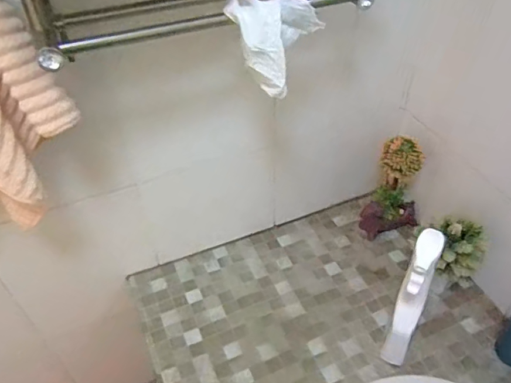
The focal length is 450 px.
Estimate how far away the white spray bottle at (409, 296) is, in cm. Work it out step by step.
Edge pixels: (434, 229), (390, 364)
Real size ≈ 21.4 cm
Size in pixels = √((434 − 390)² + (364 − 229)²) = 142 px
Distance = focal length × real size ÷ size in pixels = 450 × 21.4 ÷ 142 = 67.8 cm
